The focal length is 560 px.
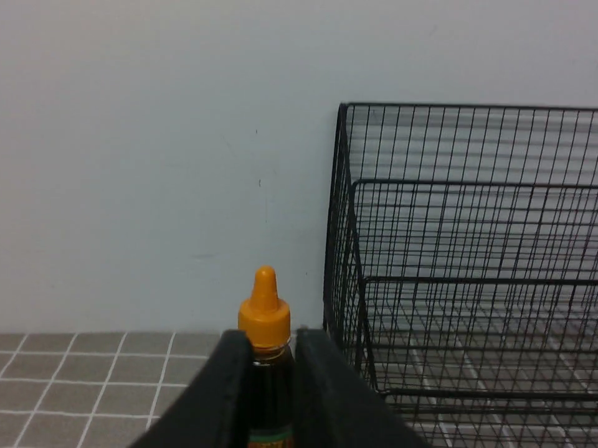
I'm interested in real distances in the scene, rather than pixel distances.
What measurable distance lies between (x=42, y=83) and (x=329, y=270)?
302 millimetres

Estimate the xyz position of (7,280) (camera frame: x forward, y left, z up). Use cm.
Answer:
(52.6, 28.1, -5.5)

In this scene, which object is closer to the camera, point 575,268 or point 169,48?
point 169,48

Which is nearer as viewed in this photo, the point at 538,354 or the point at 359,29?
the point at 359,29

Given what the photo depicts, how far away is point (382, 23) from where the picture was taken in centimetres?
48.6

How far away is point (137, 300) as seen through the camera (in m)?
0.552

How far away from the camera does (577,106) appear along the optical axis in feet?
1.758

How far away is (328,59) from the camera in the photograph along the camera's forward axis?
1.606 feet

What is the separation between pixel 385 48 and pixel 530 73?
0.134m

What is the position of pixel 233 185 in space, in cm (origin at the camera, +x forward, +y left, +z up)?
(51.9, 6.1, 3.6)

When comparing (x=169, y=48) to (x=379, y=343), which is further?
(x=379, y=343)

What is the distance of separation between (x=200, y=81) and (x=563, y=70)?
32.2 cm

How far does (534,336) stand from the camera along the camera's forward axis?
59.0 centimetres

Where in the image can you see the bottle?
(265, 310)

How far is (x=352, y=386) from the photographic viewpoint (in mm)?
91

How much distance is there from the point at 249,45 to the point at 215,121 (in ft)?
0.232

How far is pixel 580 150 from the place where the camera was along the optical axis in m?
0.554

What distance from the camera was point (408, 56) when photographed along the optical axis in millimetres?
499
